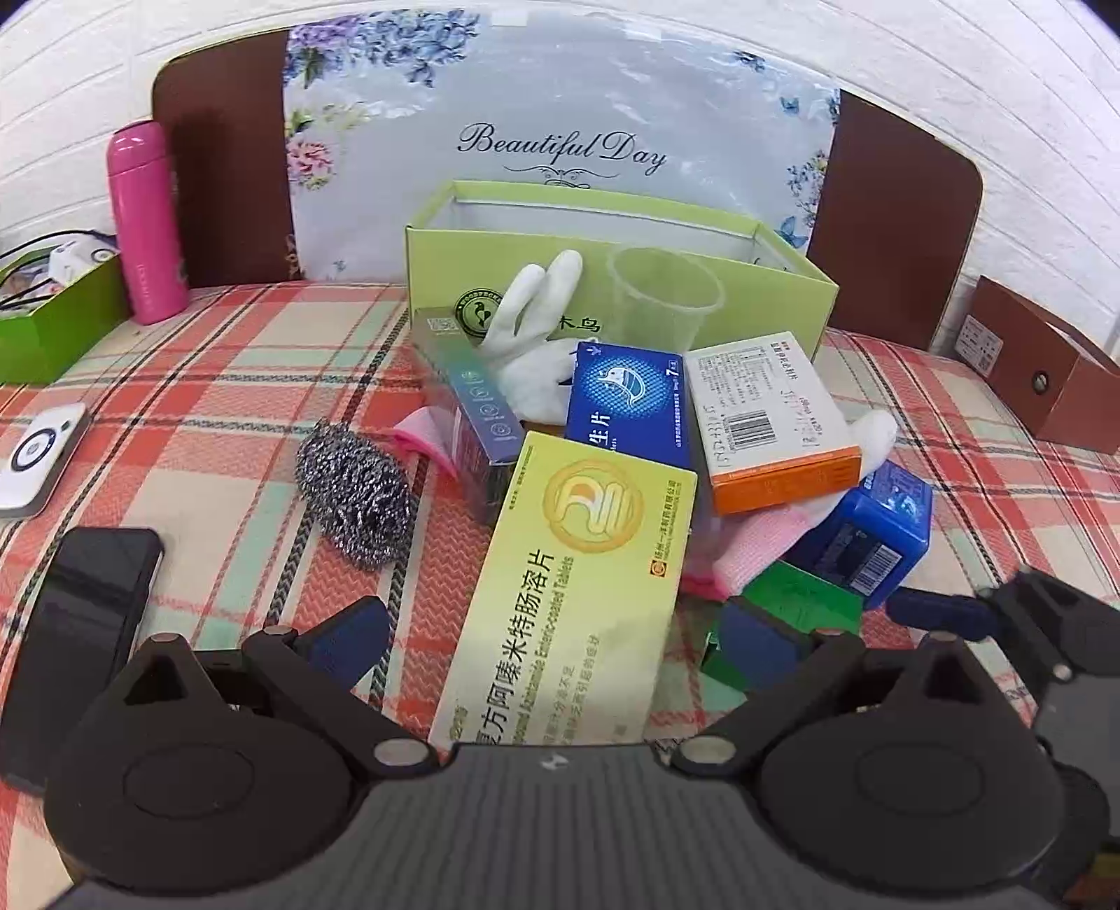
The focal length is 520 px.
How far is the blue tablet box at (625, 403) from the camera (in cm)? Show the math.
True size ≈ 5.4 cm
Endpoints: (571, 395), (685, 412)
Size in the image = √((685 - 571)² + (412 - 395)²) = 115 px
Distance = focal length · true size / size in the image = 520 · 5.4 / 115 = 24.4 cm
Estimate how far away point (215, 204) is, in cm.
37.3
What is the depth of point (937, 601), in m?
0.18
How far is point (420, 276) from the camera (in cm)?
29.0
